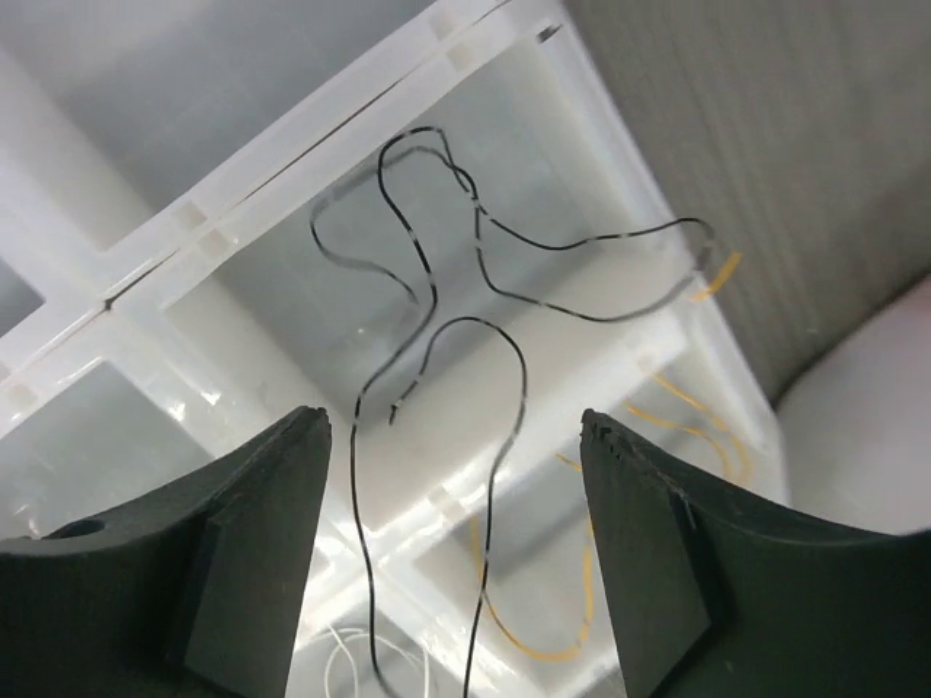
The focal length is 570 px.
Would you say the white divided tray at pixel (147, 101) is less than 27 cm from the gripper's fingertips?
a) Yes
b) No
Answer: a
